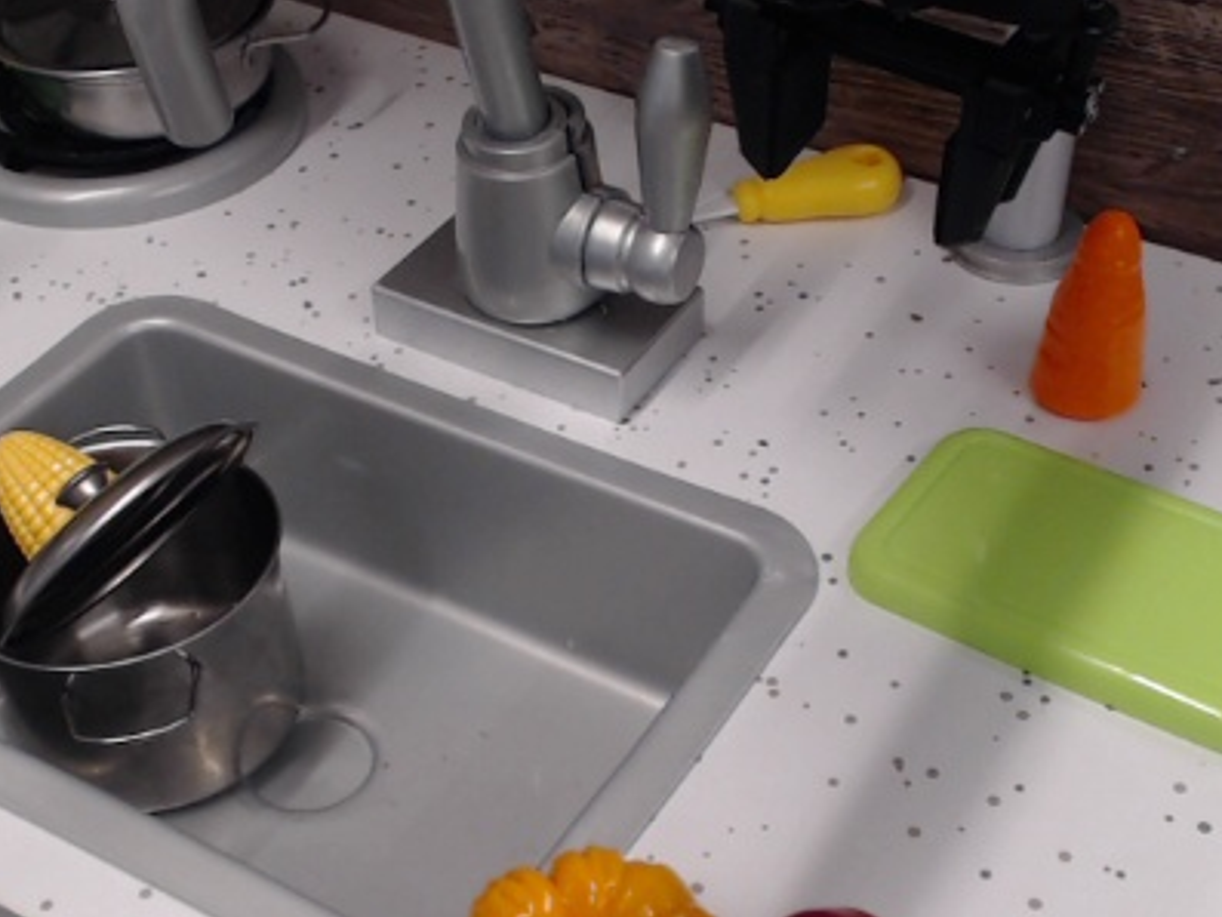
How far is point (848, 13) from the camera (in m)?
0.45
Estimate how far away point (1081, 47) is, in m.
0.42
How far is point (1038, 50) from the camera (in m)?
0.43
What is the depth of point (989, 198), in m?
0.45
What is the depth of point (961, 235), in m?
0.46
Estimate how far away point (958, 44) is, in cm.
44.3
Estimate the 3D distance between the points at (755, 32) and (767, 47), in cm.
0.5
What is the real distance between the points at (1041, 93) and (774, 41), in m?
0.07
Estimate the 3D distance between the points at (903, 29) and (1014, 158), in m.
0.04
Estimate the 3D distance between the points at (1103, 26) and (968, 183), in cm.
5.0
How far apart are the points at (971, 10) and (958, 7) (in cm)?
0.3
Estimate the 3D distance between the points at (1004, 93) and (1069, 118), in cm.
1.8
